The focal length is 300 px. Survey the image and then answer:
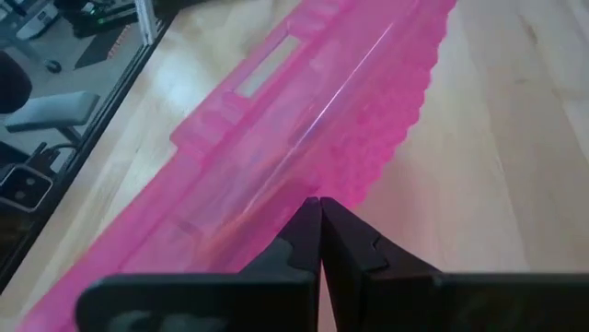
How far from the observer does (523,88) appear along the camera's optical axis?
241 mm

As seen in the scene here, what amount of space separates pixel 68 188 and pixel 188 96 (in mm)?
192

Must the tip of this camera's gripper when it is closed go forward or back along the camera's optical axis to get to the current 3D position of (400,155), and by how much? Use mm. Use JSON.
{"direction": "forward", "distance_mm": 135}

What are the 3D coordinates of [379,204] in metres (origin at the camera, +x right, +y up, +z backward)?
(0.065, -0.029, -0.227)

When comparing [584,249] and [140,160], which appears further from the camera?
[140,160]

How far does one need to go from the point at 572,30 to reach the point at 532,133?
11.9cm

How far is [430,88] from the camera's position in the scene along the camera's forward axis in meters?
0.273

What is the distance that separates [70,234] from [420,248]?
354 millimetres

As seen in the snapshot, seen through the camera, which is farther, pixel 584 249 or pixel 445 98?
pixel 445 98

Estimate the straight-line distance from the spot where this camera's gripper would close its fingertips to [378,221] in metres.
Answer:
0.123

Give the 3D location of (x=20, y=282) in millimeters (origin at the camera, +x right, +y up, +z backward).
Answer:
(-284, -122, -308)

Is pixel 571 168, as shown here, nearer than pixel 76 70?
Yes

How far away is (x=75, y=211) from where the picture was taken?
1.131 feet

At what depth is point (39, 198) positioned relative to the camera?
35.0 centimetres

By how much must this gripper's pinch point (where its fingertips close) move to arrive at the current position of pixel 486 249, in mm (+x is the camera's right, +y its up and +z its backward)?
(111, -34, -77)

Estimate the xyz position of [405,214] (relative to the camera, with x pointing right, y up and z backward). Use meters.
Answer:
(0.081, -0.035, -0.216)

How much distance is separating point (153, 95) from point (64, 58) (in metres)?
3.494

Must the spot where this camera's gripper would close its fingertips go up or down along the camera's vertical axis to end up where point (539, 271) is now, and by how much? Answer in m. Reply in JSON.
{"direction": "down", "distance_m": 0.043}

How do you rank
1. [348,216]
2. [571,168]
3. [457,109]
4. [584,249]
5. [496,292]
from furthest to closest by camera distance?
[457,109] > [571,168] > [584,249] > [348,216] > [496,292]

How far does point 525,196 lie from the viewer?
0.196 m

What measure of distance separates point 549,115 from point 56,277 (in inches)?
18.12

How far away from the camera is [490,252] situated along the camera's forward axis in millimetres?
185

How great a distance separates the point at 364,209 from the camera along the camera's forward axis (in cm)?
22.8

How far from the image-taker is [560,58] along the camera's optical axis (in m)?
0.245

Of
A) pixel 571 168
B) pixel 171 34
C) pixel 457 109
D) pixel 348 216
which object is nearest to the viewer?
pixel 348 216

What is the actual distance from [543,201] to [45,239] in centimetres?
46.9

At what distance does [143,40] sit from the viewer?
0.542 metres
